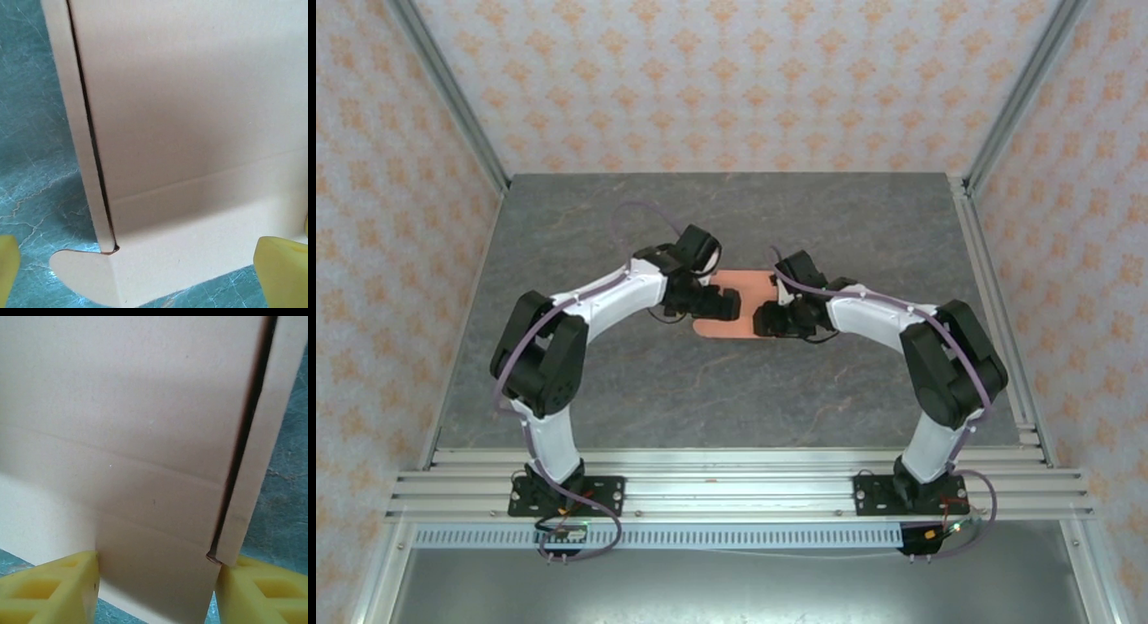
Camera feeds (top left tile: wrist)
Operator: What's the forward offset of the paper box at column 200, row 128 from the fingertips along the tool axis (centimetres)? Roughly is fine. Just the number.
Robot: 3
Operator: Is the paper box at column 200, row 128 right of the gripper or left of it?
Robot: right
